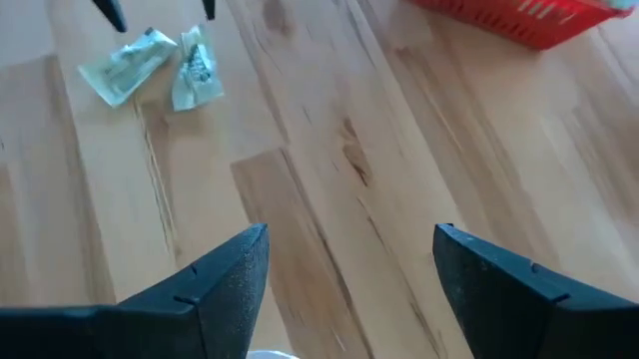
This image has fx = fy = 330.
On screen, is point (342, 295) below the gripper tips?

Yep.

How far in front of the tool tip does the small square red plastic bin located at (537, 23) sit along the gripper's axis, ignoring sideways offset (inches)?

6.1 inches.

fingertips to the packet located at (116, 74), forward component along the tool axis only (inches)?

5.4 inches.

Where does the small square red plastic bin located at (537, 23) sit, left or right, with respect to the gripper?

Right.

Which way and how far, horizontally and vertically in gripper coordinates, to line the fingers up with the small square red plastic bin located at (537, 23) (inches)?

Right 5.4 inches, up 3.1 inches.

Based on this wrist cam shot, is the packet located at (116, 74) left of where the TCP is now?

Yep.

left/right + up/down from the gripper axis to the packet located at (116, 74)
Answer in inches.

Left 6.1 inches, up 1.8 inches.

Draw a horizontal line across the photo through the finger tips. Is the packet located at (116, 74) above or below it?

Above.

